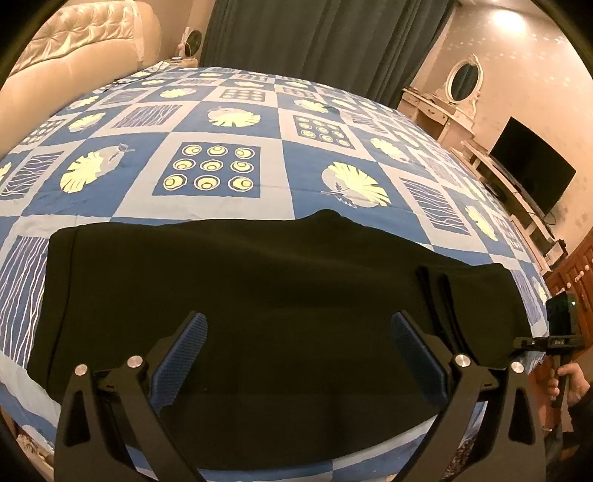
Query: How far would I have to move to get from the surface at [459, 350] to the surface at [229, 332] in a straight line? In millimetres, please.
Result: Looks like 228 millimetres.
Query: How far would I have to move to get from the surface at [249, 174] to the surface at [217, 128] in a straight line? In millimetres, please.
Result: Looks like 185 millimetres.
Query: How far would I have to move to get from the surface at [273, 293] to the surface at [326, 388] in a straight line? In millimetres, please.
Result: Looks like 82 millimetres.
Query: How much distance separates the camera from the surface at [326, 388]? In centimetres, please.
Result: Close to 14.0 centimetres.
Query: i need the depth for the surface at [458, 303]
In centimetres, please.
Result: About 21.4 centimetres.
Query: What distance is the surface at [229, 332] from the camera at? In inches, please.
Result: The camera is 5.7 inches from the surface at [229, 332].
